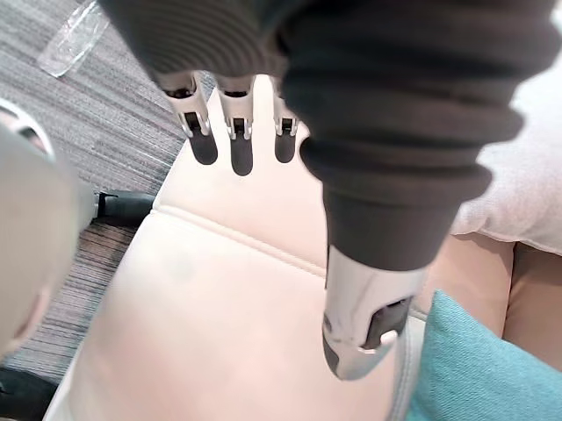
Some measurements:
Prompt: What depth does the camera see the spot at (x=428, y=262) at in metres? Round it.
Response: 0.06 metres

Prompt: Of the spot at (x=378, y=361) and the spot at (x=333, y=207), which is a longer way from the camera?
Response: the spot at (x=378, y=361)

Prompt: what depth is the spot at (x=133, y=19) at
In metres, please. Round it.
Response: 0.06 metres

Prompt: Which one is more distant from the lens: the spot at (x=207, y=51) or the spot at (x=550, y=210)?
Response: the spot at (x=550, y=210)

